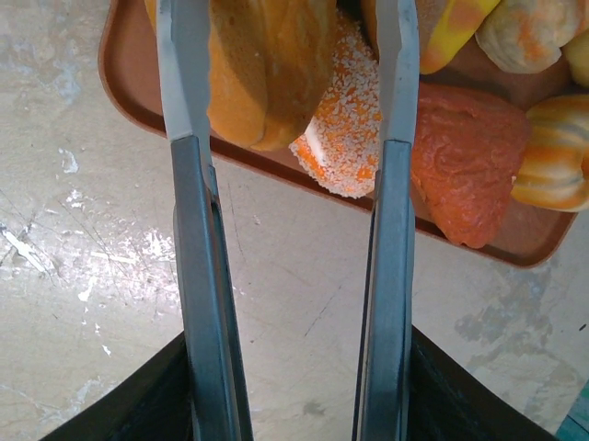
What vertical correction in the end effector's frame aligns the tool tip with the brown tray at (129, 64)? Up: 0.057 metres.
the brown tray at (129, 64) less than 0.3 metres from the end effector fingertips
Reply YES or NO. YES.
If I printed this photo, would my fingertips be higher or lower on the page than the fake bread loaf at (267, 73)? Lower.
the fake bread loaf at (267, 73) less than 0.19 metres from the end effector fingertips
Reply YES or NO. YES.
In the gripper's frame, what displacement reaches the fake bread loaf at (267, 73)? Left: 0.013 metres; up: 0.058 metres; forward: 0.079 metres.
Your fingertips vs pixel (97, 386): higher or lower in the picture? Higher.
